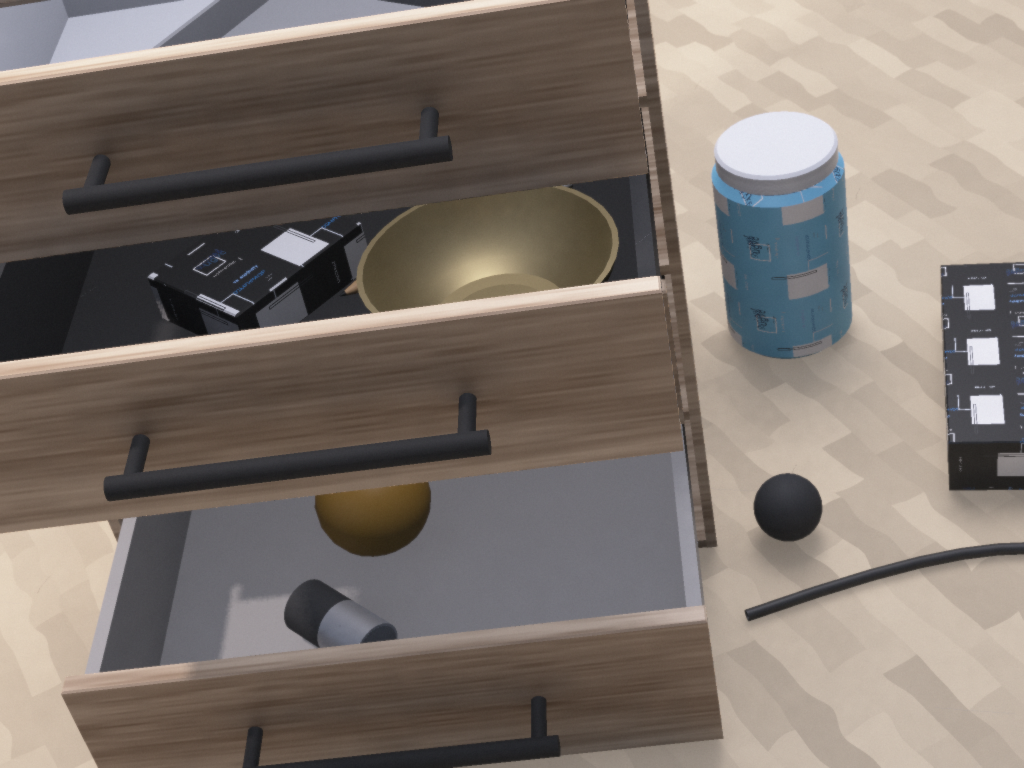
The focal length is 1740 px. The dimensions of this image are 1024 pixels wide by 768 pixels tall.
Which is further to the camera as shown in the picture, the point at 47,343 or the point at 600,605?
the point at 600,605

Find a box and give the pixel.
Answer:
[258,275]

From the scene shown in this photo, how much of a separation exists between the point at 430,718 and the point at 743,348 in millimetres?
384

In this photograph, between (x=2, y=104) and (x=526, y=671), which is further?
(x=526, y=671)

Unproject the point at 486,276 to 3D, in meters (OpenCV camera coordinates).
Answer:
(-0.013, -0.056, 0.906)

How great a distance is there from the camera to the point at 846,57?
4.691 ft

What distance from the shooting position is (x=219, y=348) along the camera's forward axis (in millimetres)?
751

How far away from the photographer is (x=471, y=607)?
1.013 meters

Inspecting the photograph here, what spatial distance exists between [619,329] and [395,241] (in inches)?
7.41

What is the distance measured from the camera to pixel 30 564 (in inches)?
44.05

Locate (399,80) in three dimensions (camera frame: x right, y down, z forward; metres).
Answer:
(-0.049, -0.131, 0.752)

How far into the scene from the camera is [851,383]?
1121mm

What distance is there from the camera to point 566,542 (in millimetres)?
1041

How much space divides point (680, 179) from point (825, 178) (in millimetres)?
270

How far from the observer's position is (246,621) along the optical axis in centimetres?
103.4

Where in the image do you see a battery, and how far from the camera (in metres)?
(333, 617), 0.980 metres

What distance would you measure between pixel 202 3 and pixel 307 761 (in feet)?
1.399

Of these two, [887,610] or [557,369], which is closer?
[557,369]

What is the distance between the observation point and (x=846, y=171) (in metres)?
1.305
